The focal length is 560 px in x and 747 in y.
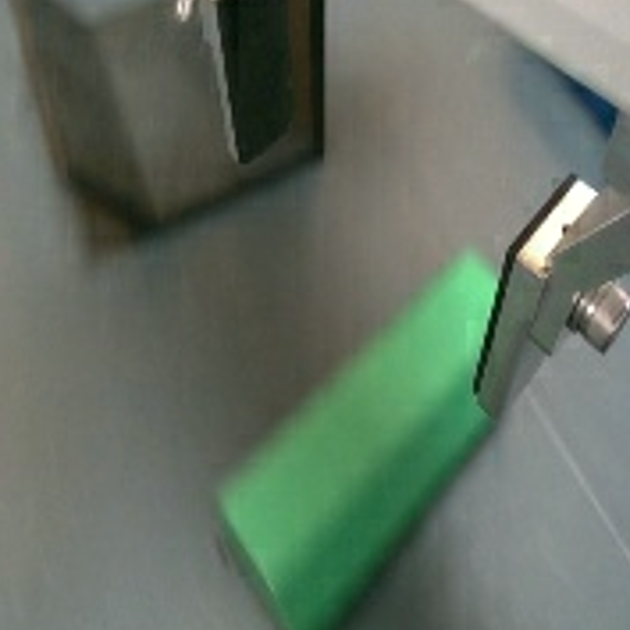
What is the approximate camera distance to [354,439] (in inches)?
5.97

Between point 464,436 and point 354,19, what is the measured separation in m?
0.204

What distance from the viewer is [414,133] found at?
0.860 feet

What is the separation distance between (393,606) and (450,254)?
0.111 meters

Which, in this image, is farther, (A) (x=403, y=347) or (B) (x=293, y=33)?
(B) (x=293, y=33)

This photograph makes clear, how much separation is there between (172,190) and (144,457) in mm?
89

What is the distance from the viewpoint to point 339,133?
0.263m

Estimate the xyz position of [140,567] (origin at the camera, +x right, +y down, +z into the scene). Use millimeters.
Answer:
(-54, 59, 173)

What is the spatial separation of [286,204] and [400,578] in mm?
128

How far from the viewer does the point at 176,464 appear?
18.8cm

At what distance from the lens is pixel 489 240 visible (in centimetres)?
23.2

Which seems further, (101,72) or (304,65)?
(101,72)

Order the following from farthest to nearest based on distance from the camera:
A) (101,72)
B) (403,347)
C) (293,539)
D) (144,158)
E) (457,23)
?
(457,23), (101,72), (144,158), (403,347), (293,539)

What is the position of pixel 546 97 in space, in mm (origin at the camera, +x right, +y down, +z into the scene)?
(115, -81, 274)

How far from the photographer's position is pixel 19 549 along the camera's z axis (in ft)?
0.578

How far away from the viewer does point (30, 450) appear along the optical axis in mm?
192

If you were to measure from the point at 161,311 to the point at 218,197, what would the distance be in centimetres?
4.6

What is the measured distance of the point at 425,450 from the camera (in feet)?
0.514

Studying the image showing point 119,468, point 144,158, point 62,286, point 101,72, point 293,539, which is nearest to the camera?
point 293,539

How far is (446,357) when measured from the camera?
0.163 m

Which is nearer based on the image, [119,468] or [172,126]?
[119,468]

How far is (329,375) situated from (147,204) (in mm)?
93

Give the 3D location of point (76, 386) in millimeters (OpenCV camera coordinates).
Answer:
(-86, 19, 203)
